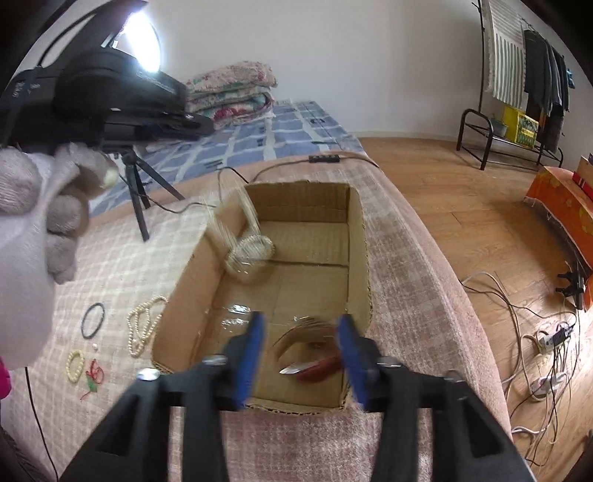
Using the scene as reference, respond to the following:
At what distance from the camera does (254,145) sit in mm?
675

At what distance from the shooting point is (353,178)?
1.346 ft

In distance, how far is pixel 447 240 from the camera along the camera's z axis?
2.367ft

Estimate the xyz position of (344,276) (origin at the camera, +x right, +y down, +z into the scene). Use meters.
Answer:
(0.053, 0.021, 0.258)

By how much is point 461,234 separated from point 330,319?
80.9 cm

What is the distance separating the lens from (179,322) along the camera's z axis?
0.20m

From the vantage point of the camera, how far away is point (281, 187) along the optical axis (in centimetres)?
30.3

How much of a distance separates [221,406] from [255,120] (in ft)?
3.76

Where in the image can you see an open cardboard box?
(358, 240)

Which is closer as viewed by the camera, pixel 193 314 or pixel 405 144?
pixel 193 314

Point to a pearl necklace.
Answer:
[142, 327]

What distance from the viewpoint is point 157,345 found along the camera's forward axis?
162mm

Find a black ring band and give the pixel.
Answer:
(92, 319)

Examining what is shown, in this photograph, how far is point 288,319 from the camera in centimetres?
23.0

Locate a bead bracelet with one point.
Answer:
[75,365]

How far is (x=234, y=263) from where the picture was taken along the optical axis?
0.903 ft

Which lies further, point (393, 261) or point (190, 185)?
point (190, 185)

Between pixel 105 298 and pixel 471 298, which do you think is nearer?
pixel 105 298

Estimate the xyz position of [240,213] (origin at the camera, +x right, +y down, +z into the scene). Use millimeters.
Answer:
(-84, -64, 321)

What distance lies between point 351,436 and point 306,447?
39 mm

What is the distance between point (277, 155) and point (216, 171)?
0.568ft
